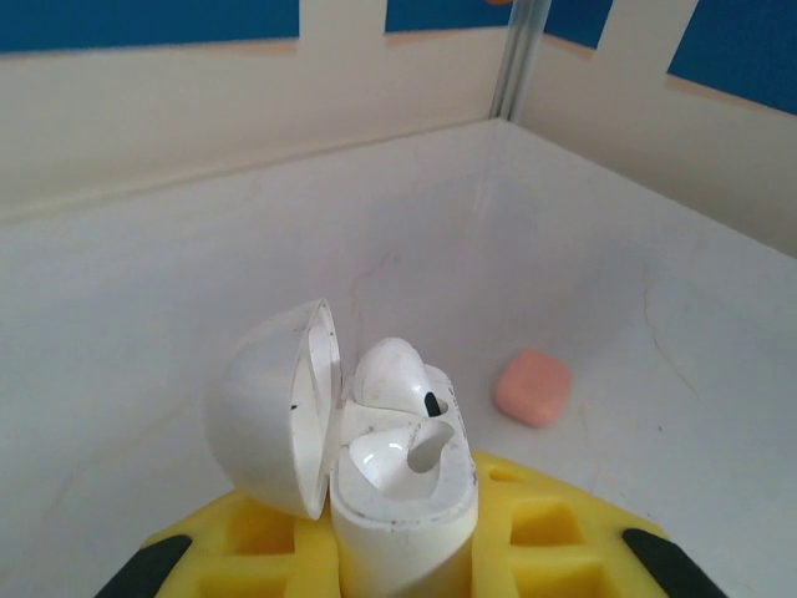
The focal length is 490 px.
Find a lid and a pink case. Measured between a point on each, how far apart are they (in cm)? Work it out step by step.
Lid: at (268, 411), depth ≈ 5.9 cm
Pink case: at (534, 388), depth ≈ 33.4 cm
Offset in the image plane ≈ 11.9 cm
Depth offset = 33.4 - 5.9 = 27.5 cm
Total distance = √(offset in the image plane² + depth offset²) = √(11.9² + 27.5²) = 30.0 cm
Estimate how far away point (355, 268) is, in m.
0.447
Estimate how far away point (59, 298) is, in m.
0.372
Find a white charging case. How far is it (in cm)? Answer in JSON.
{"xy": [399, 498], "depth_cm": 6.3}
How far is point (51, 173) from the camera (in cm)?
46.5
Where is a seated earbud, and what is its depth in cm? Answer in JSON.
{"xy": [392, 374], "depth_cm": 7.7}
